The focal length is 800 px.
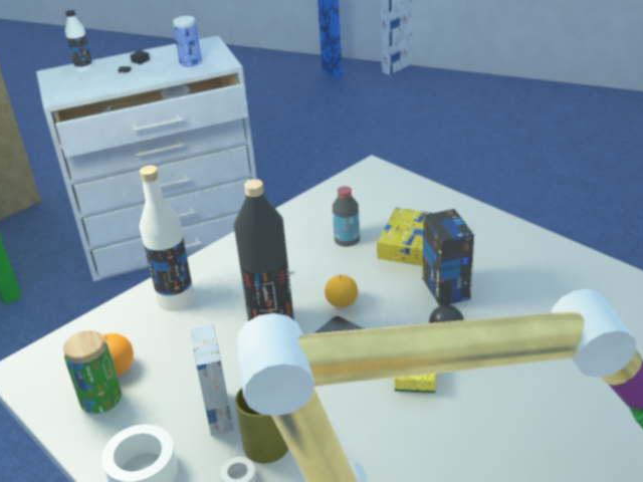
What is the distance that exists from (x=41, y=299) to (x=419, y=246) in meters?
1.60

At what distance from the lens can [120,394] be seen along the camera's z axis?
138.1cm

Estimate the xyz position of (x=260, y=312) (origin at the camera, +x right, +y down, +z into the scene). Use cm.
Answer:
(-11.1, 13.1, 146.2)

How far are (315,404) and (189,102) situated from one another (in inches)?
66.70

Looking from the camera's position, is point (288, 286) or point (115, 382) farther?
point (288, 286)

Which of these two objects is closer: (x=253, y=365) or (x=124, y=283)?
(x=253, y=365)

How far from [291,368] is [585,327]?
0.39 meters

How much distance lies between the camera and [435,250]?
1495mm

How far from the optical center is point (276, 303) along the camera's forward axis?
57.21 inches

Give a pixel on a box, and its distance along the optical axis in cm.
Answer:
[402, 237], 166.3 cm

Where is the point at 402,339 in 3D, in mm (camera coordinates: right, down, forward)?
(93, 114, 929)

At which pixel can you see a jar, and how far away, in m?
(91, 372), 1.307 m

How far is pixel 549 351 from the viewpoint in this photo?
989 millimetres

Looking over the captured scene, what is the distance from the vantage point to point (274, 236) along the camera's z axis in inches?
54.16

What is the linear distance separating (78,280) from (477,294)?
169.0cm

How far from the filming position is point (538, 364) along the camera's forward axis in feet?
4.60

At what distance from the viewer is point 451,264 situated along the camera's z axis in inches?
58.62

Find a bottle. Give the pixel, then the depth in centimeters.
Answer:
(346, 218), 167.8 centimeters

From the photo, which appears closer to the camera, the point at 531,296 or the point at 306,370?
the point at 306,370

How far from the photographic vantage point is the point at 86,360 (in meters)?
1.29
